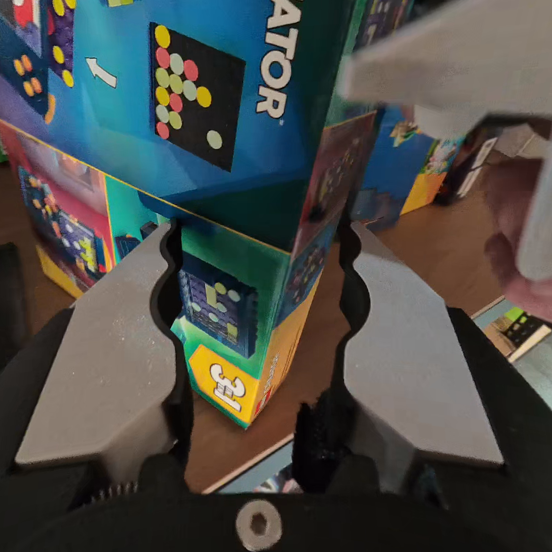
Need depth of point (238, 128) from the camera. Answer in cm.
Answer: 10.4 cm or so.
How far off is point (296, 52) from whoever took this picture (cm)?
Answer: Approximately 8.5 cm.
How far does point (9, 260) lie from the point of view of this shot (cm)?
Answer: Somewhere near 27.9 cm.
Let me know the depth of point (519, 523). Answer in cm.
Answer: Somewhere near 5.6 cm.
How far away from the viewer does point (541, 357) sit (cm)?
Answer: It's 192.6 cm away.
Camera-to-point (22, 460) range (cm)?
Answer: 6.0 cm.
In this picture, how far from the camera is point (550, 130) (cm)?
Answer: 14.2 cm or so.
